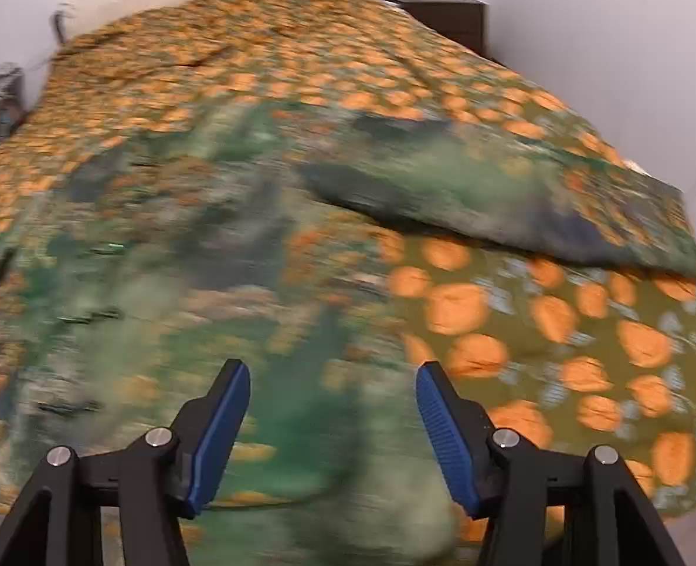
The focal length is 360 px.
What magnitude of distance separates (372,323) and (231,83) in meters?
0.64

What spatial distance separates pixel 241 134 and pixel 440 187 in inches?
11.43

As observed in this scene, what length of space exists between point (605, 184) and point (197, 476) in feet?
1.34

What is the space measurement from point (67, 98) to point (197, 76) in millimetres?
816

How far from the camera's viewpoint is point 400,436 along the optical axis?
0.654ft

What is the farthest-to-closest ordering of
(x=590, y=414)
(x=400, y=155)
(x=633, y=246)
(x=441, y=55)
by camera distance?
(x=441, y=55)
(x=400, y=155)
(x=633, y=246)
(x=590, y=414)

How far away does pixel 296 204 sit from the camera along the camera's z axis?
346 millimetres

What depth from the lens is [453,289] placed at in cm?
29.7

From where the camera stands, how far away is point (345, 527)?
0.16 metres

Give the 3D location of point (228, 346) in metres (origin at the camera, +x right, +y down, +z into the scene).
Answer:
(-0.089, 0.048, 0.257)

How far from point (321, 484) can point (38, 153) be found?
43.68 inches

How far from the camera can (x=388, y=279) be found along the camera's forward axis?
298 millimetres

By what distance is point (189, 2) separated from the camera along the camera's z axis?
114.3cm

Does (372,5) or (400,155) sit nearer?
(400,155)

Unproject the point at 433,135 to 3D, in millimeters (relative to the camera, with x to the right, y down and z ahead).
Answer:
(101, -169, 385)

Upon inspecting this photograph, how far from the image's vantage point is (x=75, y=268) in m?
0.34

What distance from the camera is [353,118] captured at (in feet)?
1.40

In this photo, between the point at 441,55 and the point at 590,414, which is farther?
the point at 441,55

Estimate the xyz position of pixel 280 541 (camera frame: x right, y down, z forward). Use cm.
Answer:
(-3.5, 14.2, 15.8)

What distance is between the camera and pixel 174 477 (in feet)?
0.22

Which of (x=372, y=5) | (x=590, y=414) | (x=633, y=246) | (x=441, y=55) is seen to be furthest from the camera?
(x=372, y=5)

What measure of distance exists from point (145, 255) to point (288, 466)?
0.858 ft

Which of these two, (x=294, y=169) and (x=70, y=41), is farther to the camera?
(x=70, y=41)
